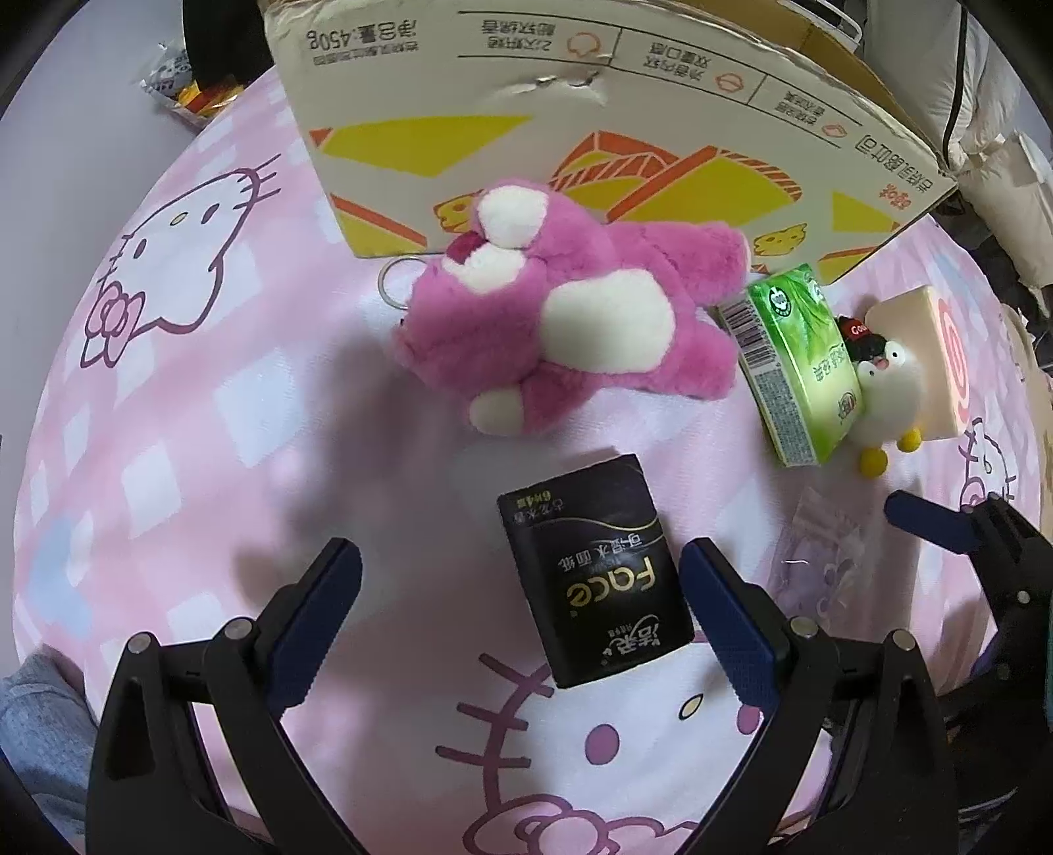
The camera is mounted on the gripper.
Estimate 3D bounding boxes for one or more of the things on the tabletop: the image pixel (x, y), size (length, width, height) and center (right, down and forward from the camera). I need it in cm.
- pink plush bear: [538, 309], [10.7, 5.8, 5.3], [1.7, -3.2, 12.0] cm
- black tissue pack: [595, 565], [6.2, 4.3, 2.4], [2.0, 4.4, 11.8] cm

